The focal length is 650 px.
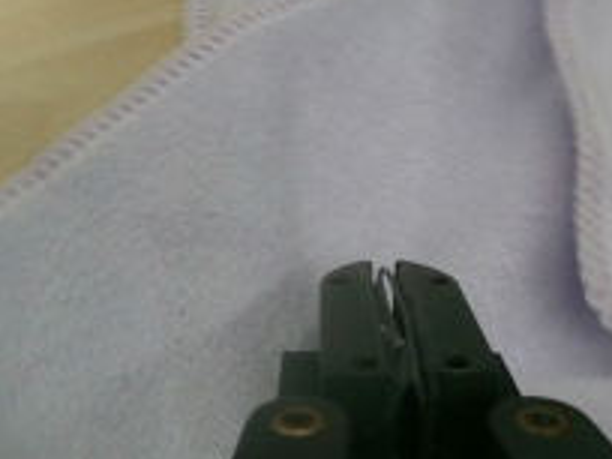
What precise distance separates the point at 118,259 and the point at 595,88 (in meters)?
0.130

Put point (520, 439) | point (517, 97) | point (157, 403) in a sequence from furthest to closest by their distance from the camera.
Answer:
point (517, 97)
point (157, 403)
point (520, 439)

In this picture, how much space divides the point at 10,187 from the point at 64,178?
0.020m

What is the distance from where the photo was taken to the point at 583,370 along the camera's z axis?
4.90 inches

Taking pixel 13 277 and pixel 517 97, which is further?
pixel 517 97

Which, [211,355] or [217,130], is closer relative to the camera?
[211,355]

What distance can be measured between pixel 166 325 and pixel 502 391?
0.165 ft

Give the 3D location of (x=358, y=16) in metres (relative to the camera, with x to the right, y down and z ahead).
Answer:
(0.013, -0.051, 0.162)

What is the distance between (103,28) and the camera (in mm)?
151

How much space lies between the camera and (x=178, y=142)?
0.120 m

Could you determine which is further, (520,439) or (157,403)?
(157,403)

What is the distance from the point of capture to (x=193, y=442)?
0.093 meters

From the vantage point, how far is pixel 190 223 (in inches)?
4.38

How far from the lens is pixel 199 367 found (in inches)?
3.84

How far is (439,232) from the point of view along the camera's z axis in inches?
5.25

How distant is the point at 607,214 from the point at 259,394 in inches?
3.50

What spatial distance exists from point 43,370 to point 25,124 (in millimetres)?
60

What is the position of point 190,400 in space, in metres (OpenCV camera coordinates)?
(-0.017, 0.025, 0.095)

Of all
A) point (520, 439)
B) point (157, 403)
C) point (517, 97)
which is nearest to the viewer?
point (520, 439)

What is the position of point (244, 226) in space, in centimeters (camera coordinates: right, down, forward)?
(-1.1, 0.0, 11.6)

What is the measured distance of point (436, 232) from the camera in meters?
0.133

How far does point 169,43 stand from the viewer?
151mm

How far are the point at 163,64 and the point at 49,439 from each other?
0.078m
